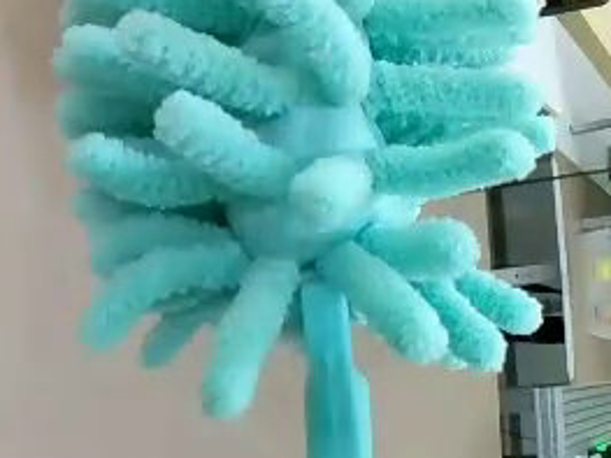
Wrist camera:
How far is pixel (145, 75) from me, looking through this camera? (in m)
Estimated at 0.12 metres.
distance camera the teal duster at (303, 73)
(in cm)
It's 12 centimetres away.
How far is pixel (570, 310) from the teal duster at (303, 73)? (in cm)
About 206 centimetres apart.
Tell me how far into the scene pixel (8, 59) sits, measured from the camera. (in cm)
Close to 53 centimetres.
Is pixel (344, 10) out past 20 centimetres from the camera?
no
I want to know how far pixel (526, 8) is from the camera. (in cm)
About 12 centimetres from the camera.
